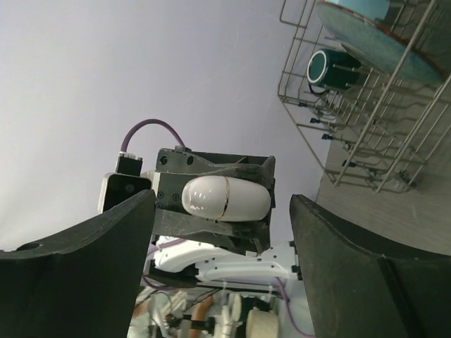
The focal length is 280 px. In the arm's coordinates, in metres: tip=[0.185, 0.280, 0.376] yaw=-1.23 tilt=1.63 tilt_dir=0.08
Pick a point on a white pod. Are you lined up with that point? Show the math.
White pod: at (224, 198)
Going straight down, the gripper lands at: (221, 201)
Gap right in the image ~ 0.010 m
Gap up in the image ~ -0.009 m
Image right, in the arm's axes = (cos(yaw), sin(yaw)) = (cos(-1.23), sin(-1.23)) = (0.334, -0.942)
Image up, in the arm's axes = (-sin(yaw), cos(yaw)) = (0.942, 0.334)
Move = gap right * image right + gap up * image up = 0.010 * (0.334, -0.942) + (-0.009) * (0.942, 0.334) = (-0.005, -0.012) m
Target = tip + move = (0.185, 0.280) + (-0.005, -0.012) = (0.180, 0.268) m
Distance to move = sqrt((-0.005)**2 + (-0.012)**2) = 0.013 m
Lined up (within 0.02 m)? 0.013 < 0.02, so yes
